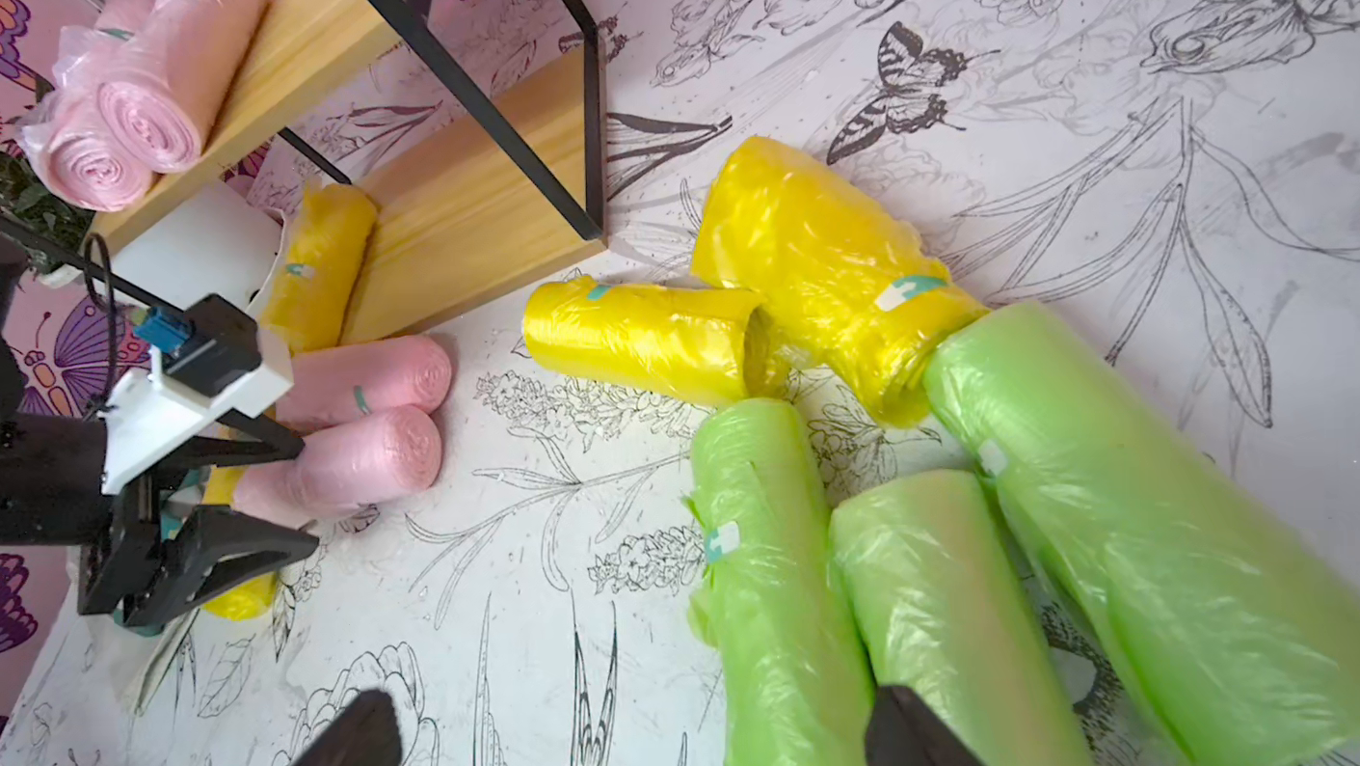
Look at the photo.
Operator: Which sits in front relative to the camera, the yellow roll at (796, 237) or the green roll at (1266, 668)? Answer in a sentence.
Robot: Between the green roll at (1266, 668) and the yellow roll at (796, 237), the nearer to the camera turns out to be the green roll.
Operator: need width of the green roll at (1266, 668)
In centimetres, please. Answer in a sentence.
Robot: The width across the green roll at (1266, 668) works out to 5.3cm.
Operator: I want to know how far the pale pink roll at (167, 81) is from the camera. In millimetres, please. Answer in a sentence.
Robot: The depth of the pale pink roll at (167, 81) is 325mm.
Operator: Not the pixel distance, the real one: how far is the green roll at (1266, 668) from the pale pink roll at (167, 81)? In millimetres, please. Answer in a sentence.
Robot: Measured in 3D, the distance from the green roll at (1266, 668) to the pale pink roll at (167, 81) is 467mm.
